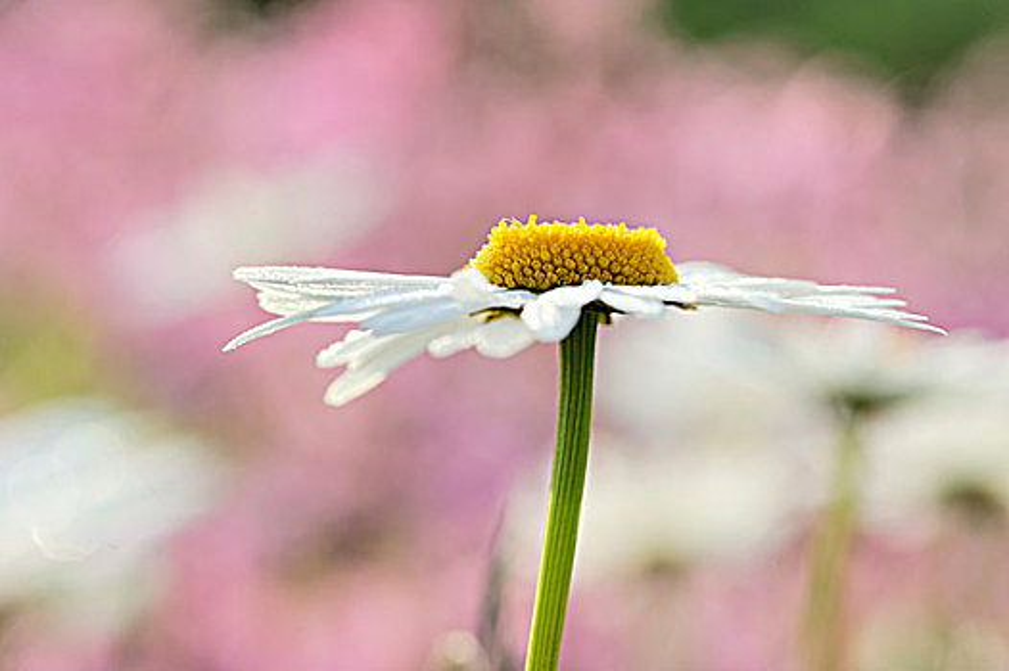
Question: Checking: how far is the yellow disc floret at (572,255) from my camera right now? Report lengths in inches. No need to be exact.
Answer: about 7 in

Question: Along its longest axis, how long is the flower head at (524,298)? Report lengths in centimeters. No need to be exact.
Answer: about 6 cm

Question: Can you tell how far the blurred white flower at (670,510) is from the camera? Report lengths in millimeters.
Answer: about 307 mm

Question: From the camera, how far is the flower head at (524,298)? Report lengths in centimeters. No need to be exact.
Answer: about 17 cm

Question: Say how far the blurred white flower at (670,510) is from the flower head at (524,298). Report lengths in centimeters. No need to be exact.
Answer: about 15 cm

